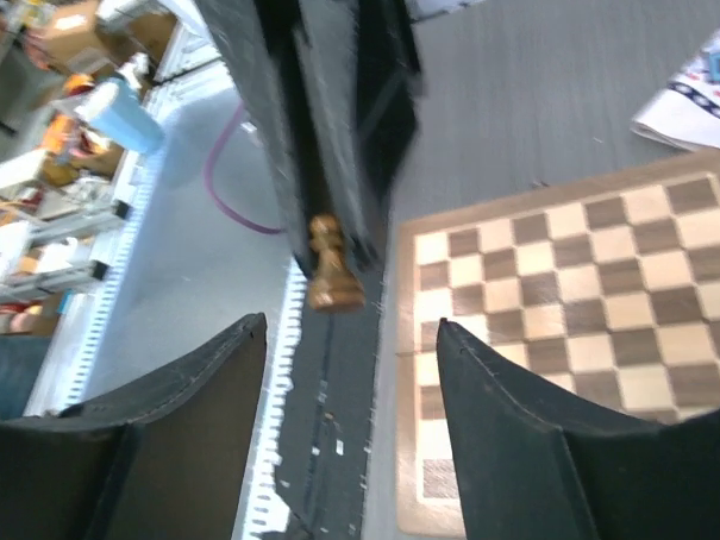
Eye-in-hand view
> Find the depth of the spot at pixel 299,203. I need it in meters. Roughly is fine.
0.14 m
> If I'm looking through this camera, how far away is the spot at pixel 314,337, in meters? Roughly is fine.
0.51 m
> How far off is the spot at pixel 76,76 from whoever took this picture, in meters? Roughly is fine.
2.48 m
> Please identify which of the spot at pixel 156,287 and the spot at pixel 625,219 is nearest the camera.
the spot at pixel 625,219
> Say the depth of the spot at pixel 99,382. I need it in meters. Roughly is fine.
0.65 m
